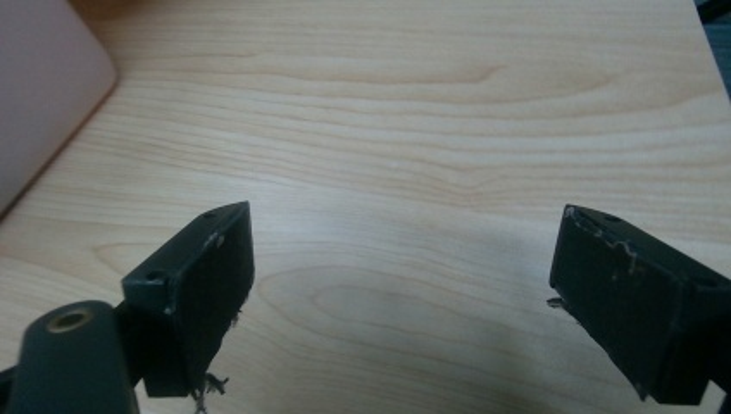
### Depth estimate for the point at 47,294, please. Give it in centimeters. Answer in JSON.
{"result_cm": 14.6}

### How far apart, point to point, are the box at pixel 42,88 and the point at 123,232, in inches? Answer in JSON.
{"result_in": 3.3}

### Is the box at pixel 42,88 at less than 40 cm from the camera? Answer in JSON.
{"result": true}

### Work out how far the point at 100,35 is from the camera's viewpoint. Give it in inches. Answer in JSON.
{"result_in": 9.8}

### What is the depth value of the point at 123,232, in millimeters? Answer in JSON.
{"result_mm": 158}

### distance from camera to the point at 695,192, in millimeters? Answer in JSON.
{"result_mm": 137}

